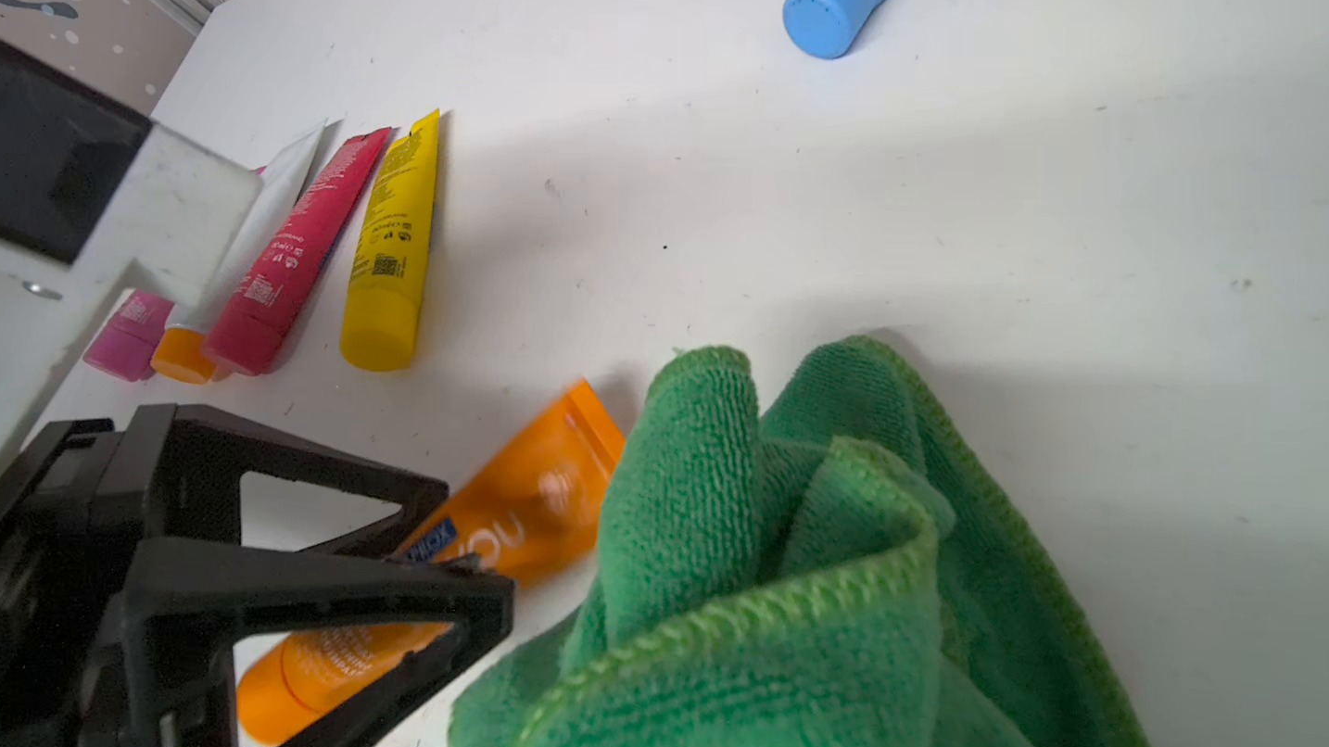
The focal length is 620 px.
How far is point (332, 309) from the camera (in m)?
0.29
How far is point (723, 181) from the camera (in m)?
0.20
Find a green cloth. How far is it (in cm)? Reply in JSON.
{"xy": [822, 706], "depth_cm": 5.9}
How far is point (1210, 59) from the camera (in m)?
0.15
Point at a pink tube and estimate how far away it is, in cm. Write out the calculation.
Position in the image: (247, 335)
Edges: (228, 368), (377, 129)
Size in the image = √((377 - 228)² + (368 - 129)²) = 282 px
Real size ≈ 13.4 cm
Distance from the camera = focal length · real size / size in the image = 620 · 13.4 / 282 = 29.5 cm
